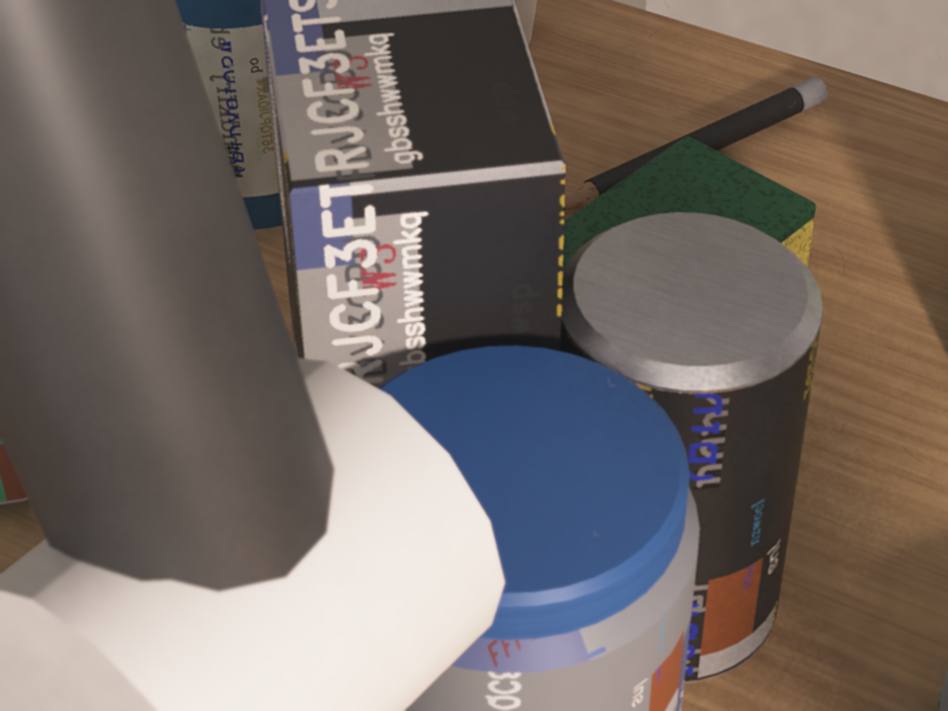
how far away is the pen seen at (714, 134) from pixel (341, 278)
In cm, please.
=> approximately 29.7 centimetres
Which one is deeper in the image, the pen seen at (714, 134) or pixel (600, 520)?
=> the pen seen at (714, 134)
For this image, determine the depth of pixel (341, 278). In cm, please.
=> approximately 45.6 centimetres
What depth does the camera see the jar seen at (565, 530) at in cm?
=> approximately 42.5 centimetres
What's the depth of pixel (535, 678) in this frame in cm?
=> approximately 42.3 centimetres
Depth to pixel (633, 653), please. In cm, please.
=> approximately 43.2 centimetres
